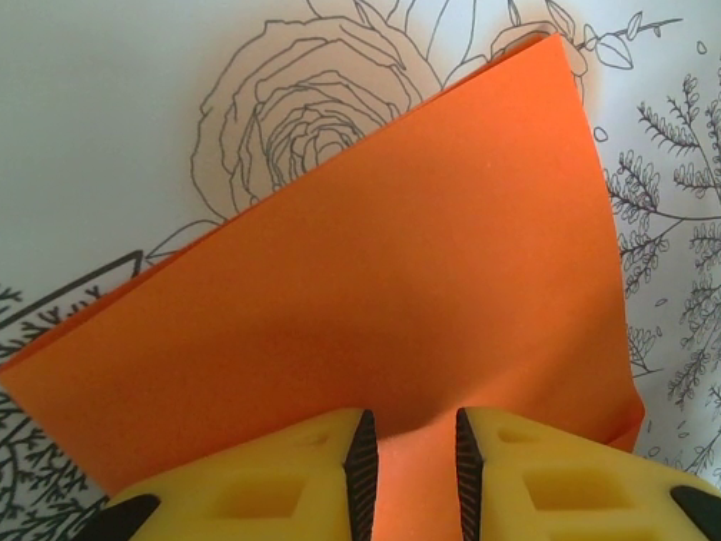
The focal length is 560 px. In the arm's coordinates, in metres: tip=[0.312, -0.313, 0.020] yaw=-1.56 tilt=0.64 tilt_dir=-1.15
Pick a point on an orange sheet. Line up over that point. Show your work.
Orange sheet: pixel (372, 298)
Going straight down, the gripper lands at: (401, 420)
Gap right in the picture ≈ -0.006 m
Gap up in the picture ≈ 0.024 m
Picture right, in the arm's axes = (cos(yaw), sin(yaw)) = (cos(-1.56), sin(-1.56)) = (0.011, -1.000)
Picture up, in the arm's axes = (-sin(yaw), cos(yaw)) = (1.000, 0.011)
Move = gap right * picture right + gap up * picture up = -0.006 * (0.011, -1.000) + 0.024 * (1.000, 0.011) = (0.024, 0.006) m
Target = tip + move = (0.312, -0.313) + (0.024, 0.006) = (0.336, -0.307) m
Length of the move = sqrt(0.024^2 + 0.006^2) = 0.025 m
Already lined up (within 0.02 m)? 0.025 >= 0.02, so no
